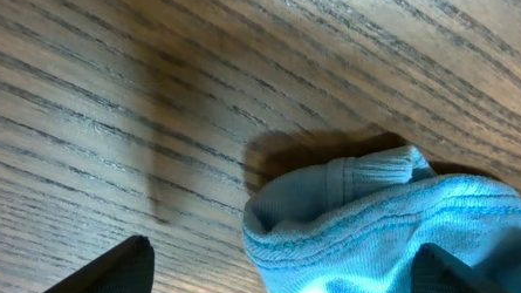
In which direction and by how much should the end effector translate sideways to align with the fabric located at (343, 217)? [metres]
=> The horizontal offset in the image from the tool tip to the fabric located at (343, 217) is 0.014 metres to the right.
